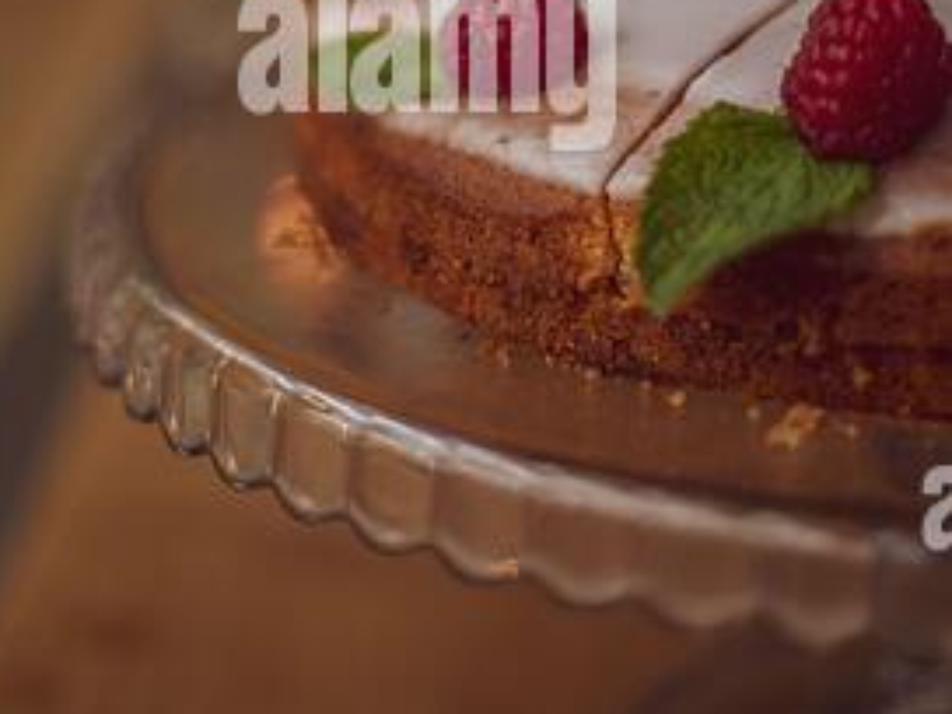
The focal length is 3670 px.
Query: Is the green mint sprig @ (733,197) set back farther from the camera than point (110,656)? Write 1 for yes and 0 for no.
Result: 0
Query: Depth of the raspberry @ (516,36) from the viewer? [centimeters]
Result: I'd say 53.9 cm.
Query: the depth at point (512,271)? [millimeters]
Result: Approximately 527 mm.
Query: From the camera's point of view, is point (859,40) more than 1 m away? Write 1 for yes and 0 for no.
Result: 0
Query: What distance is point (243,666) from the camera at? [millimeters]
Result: Approximately 596 mm.
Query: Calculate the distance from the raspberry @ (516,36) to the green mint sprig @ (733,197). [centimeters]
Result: Looks like 5.5 cm.
